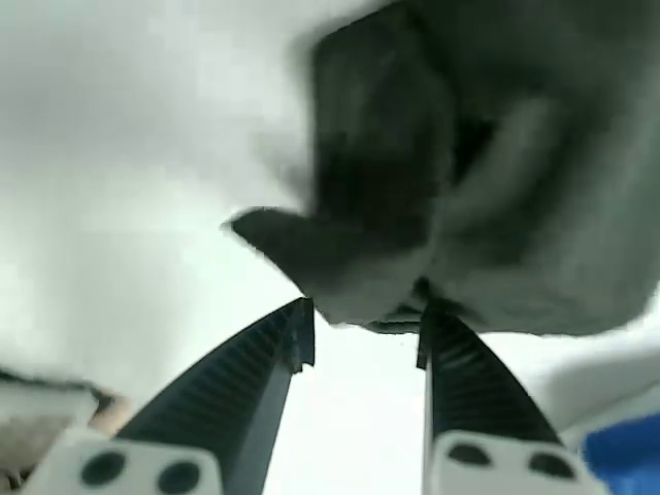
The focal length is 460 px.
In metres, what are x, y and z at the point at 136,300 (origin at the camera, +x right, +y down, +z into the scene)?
(-0.086, 0.022, 0.197)

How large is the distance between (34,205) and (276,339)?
127 millimetres

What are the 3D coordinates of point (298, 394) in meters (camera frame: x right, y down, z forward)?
(-0.020, 0.069, 0.219)

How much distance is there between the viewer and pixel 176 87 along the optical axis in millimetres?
168

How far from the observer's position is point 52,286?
192 millimetres

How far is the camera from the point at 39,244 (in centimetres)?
18.6

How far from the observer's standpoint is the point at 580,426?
0.755 ft

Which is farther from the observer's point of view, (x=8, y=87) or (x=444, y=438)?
(x=8, y=87)

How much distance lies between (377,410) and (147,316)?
4.51 inches

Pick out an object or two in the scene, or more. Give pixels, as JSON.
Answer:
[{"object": "grey cloth", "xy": [464, 175]}]

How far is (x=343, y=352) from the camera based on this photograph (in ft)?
0.69

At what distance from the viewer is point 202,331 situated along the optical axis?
0.20 metres

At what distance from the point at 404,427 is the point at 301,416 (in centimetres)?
5.1

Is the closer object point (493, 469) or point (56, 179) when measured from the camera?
point (493, 469)

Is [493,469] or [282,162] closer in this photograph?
[493,469]

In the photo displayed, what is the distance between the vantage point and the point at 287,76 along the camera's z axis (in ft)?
0.56

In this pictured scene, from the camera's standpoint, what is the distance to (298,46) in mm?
166
